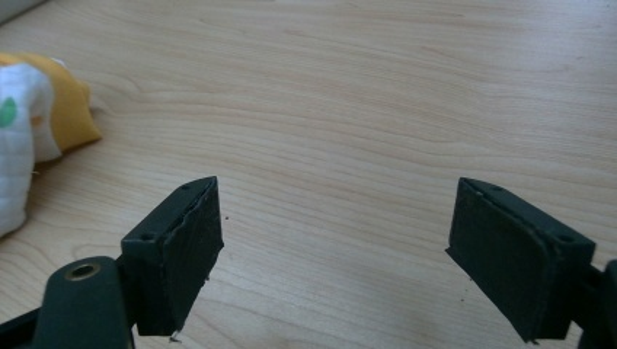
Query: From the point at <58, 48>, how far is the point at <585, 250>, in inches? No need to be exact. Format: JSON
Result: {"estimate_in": 15}
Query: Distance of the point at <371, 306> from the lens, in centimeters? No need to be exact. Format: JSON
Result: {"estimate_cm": 13}
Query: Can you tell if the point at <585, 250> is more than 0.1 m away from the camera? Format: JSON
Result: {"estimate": false}
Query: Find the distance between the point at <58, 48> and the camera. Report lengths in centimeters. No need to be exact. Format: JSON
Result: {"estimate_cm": 29}
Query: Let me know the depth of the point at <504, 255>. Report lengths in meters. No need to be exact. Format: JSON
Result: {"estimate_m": 0.07}
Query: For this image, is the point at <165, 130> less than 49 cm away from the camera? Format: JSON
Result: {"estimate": true}
